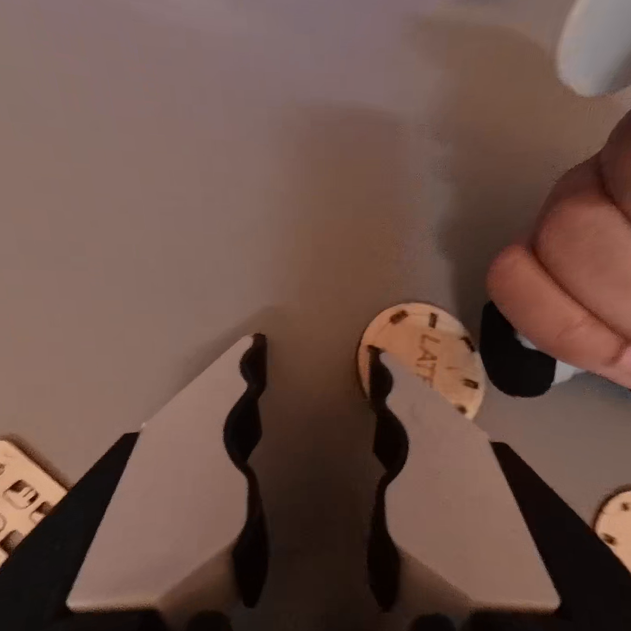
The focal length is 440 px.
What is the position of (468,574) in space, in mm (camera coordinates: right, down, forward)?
(24, 40, 60)

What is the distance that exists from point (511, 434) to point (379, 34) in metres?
0.192

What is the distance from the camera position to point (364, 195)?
192 millimetres

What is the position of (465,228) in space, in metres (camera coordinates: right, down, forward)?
(0.066, -0.036, 0.199)

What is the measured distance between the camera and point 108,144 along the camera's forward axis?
6.68 inches

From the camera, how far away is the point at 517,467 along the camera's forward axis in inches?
3.20

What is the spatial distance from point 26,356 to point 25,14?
128 mm

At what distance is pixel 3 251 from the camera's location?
0.145 meters

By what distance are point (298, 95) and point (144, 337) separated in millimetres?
123

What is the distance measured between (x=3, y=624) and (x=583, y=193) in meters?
0.129

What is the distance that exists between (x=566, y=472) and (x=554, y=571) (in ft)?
0.404

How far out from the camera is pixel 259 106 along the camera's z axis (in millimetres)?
194

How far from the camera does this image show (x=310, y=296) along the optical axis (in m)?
0.166

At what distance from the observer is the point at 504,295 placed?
4.44 inches

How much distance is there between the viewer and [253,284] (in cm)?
16.2

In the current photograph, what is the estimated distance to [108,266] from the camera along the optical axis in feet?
0.497

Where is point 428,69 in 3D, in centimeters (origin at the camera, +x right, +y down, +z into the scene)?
(5.5, -11.2, 23.0)
